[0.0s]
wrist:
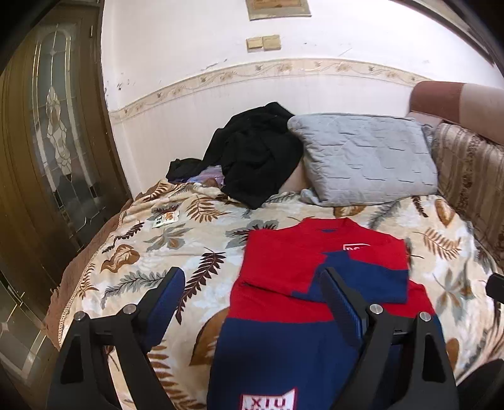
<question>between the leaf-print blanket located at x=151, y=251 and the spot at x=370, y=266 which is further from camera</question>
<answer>leaf-print blanket located at x=151, y=251</answer>
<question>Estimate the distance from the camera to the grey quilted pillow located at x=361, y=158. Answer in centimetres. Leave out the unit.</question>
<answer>54.5</answer>
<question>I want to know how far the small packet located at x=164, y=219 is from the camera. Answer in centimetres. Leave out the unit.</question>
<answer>63.9</answer>
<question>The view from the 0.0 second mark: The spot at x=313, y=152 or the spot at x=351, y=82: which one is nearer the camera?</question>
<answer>spot at x=313, y=152</answer>
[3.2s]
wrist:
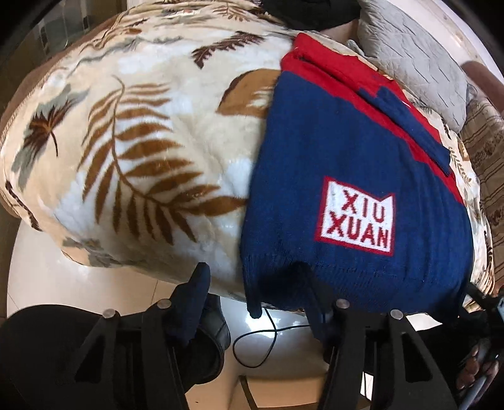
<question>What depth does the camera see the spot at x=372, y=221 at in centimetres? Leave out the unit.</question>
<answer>12.7</answer>
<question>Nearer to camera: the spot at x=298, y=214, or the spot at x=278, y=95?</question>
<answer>spot at x=298, y=214</answer>
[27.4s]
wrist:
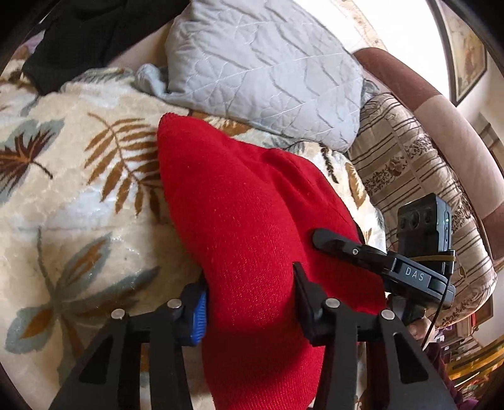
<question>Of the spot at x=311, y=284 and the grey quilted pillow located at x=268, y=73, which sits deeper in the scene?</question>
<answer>grey quilted pillow located at x=268, y=73</answer>
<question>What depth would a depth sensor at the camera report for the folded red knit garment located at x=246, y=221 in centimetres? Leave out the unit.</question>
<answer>10.4</answer>
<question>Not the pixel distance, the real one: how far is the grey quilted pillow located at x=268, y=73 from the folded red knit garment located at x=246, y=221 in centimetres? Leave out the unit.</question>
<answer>28.5</answer>
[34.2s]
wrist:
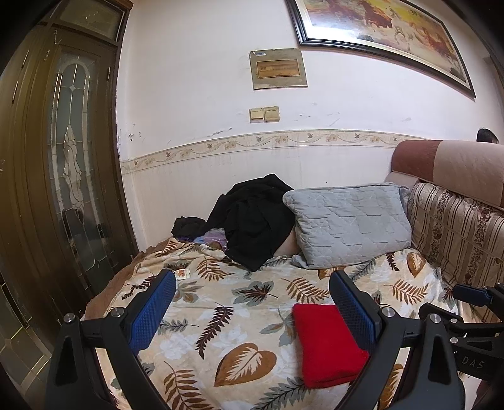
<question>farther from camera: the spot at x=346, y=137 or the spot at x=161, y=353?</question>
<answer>spot at x=346, y=137</answer>
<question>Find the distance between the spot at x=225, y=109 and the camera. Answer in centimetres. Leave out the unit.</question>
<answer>102.2</answer>
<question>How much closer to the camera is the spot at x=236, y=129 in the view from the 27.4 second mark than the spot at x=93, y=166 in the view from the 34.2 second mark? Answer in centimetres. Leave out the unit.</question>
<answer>57.9</answer>
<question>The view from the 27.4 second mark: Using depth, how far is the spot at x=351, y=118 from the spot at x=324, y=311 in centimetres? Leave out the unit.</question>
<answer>56.9</answer>
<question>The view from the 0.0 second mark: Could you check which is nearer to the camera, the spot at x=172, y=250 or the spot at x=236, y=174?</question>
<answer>spot at x=172, y=250</answer>
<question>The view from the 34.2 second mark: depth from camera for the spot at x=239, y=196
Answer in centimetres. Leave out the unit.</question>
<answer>101.4</answer>
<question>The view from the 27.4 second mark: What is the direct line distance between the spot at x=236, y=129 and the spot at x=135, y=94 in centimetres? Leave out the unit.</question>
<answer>17.6</answer>
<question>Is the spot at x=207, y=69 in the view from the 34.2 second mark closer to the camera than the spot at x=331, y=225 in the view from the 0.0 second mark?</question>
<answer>No</answer>
